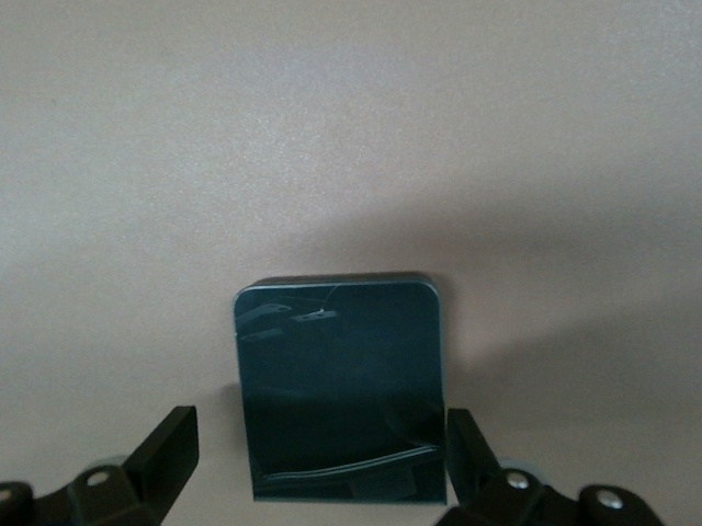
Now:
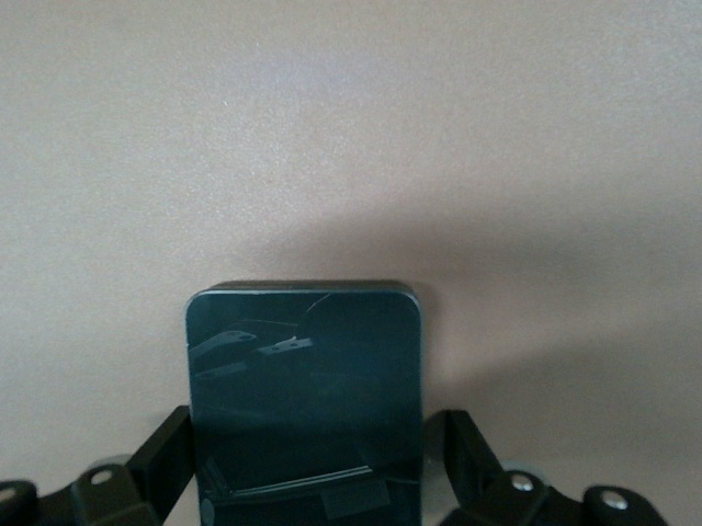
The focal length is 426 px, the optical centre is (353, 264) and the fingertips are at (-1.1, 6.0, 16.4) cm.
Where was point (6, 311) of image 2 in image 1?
[77, 310]
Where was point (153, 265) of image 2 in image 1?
[201, 266]
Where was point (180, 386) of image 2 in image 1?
[229, 370]
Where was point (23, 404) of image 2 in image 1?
[95, 390]
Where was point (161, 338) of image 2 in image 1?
[211, 329]
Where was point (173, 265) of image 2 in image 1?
[219, 265]
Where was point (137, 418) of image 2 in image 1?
[192, 399]
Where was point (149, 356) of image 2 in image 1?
[201, 346]
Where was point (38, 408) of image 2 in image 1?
[107, 393]
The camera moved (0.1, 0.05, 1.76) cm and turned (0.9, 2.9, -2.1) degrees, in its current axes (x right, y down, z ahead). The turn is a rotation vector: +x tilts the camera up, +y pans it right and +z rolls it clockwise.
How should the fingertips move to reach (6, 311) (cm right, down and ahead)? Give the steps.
Same point in image 1: (77, 310)
Lens distortion: small
Corrected for the turn = (77, 310) rotated by (-0.9, -2.9, 2.1) degrees = (43, 308)
Shift in x = 43 - 6 = 37 px
Pixels from centre = 43 - 353 = -310 px
Depth = (focal length * move right - pixels from centre * move ahead) / shift = (426 * 0.1 - (-310) * 1.76) / 37 = (42.6 - (-545.6)) / 37 = 588.2 / 37 = 15.9 cm
Right of the camera ≈ -13.2 cm
Down from the camera ≈ 1.8 cm
Offset = (right, down, depth) - fingertips = (-13.2, 1.8, 15.9) - (-1.1, 6.0, 16.4) = (-12.1, -4.2, -0.5) cm
Between the fingers? no
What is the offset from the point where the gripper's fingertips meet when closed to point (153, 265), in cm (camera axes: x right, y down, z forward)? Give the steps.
Same point in image 1: (201, 266)
Lens distortion: small
Corrected for the turn = (201, 266) rotated by (-0.9, -2.9, 2.1) degrees = (176, 267)
Shift in x = 176 - 153 = 23 px
Pixels from centre = 176 - 353 = -177 px
Depth = (focal length * move right - pixels from centre * move ahead) / shift = (426 * 0.1 - (-177) * 1.76) / 23 = (42.6 - (-311.52)) / 23 = 354.12 / 23 = 15.4 cm
Right of the camera = (x - centre x) * depth / focal length = (153 - 353) * 15.4 / 426 = -7.2 cm
Down from the camera = (y - centre y) * depth / focal length = (265 - 264) * 15.4 / 426 = 0.0 cm
Offset = (right, down, depth) - fingertips = (-7.2, 0.0, 15.4) - (-1.1, 6.0, 16.4) = (-6.1, -6.0, -1.0) cm
Between the fingers? no
